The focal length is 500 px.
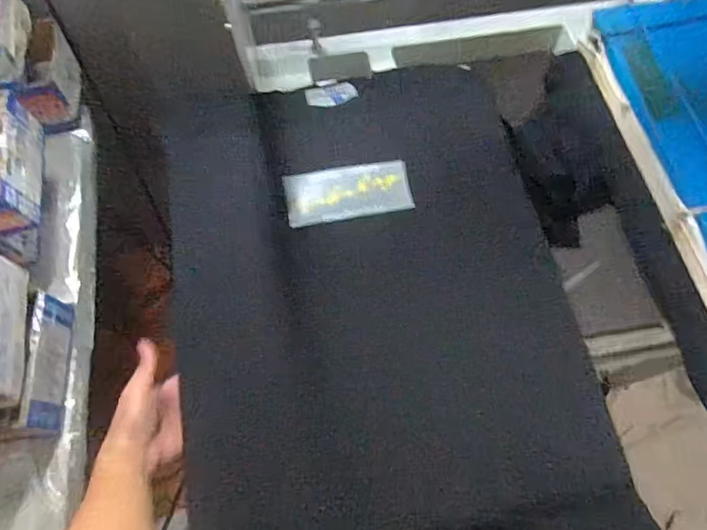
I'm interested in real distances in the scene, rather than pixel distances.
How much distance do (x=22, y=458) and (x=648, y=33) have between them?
0.903 metres

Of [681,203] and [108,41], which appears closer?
[681,203]

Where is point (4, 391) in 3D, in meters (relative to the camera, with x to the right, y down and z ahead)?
(-0.355, 0.129, 0.528)

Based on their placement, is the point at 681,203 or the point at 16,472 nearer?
the point at 681,203

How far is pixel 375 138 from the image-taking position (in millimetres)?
658

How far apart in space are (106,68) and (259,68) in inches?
11.04

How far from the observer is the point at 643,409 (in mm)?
1241

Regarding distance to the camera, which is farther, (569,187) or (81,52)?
(81,52)

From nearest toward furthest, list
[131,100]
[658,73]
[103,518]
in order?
[103,518] < [658,73] < [131,100]

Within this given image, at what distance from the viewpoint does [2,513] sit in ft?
1.920

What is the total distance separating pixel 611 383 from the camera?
1276mm

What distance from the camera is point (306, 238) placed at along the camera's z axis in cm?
56.6

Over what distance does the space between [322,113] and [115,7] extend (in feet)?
1.467

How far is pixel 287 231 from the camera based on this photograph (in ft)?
1.859

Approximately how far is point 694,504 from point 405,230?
115.7 cm

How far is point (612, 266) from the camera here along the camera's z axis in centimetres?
62.5

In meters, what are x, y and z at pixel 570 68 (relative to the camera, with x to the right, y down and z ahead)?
(0.313, -0.283, 0.698)

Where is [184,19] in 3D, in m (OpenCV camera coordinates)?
(-0.302, -0.441, 0.901)

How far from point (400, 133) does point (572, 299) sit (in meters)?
0.316

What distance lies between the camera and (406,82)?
0.664 metres

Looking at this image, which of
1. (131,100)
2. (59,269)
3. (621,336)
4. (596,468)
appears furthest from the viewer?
(131,100)

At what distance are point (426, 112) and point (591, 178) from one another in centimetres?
23.2

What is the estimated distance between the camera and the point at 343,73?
0.820 metres
